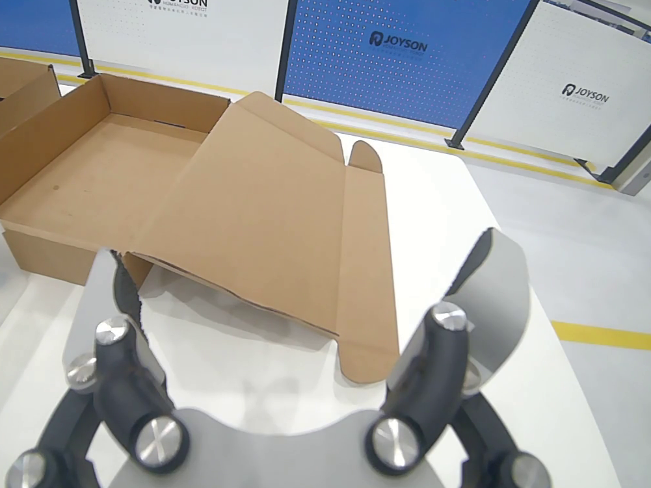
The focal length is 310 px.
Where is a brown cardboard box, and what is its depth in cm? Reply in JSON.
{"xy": [245, 197], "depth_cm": 35.1}
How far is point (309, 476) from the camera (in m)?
0.05
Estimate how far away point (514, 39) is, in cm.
194.5
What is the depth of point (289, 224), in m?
0.36
